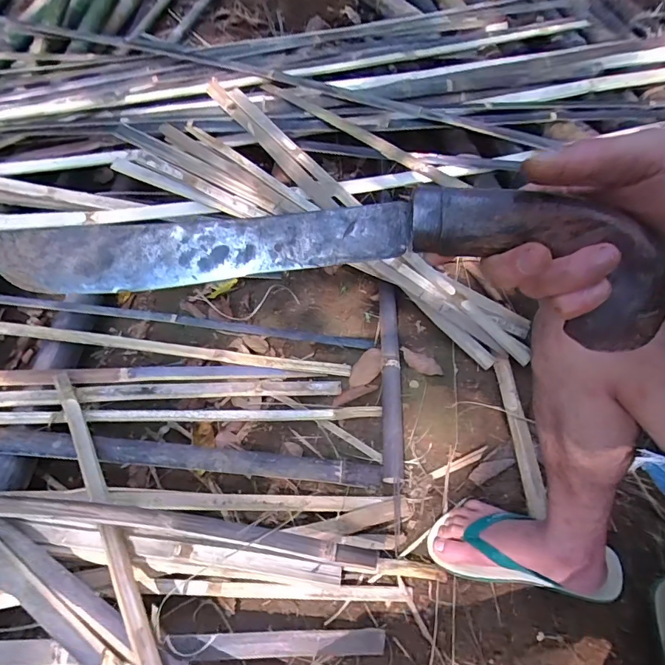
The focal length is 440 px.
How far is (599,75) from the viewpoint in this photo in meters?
1.062

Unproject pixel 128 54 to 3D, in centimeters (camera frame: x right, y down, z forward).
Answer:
(-57.9, -79.2, 135.4)

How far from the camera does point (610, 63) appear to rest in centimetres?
108.4

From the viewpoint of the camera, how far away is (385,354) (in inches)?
34.00

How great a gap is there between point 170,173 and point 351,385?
600mm

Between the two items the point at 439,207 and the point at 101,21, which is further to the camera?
the point at 101,21

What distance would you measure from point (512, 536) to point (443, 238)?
0.541 m

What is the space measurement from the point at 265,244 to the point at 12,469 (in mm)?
685

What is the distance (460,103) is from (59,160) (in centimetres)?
95.4

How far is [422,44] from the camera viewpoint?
120.9 centimetres

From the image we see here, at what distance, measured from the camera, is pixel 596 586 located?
0.575 meters

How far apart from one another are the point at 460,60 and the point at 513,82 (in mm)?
159

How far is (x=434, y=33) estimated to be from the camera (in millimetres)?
1236

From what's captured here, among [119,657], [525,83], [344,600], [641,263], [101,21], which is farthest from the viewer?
[101,21]

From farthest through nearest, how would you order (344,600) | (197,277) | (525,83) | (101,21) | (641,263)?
(101,21)
(525,83)
(344,600)
(197,277)
(641,263)

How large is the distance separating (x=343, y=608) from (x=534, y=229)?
0.614 metres

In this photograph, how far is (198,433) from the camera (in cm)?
82.0

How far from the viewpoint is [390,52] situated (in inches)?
47.64

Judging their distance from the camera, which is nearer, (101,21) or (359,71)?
(359,71)

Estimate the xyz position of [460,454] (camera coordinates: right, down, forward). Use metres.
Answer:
(0.226, 0.215, 0.759)

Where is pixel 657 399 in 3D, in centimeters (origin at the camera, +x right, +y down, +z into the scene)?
(26.1, 5.4, 34.0)

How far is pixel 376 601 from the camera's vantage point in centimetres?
62.6

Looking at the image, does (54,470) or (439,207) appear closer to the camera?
(439,207)
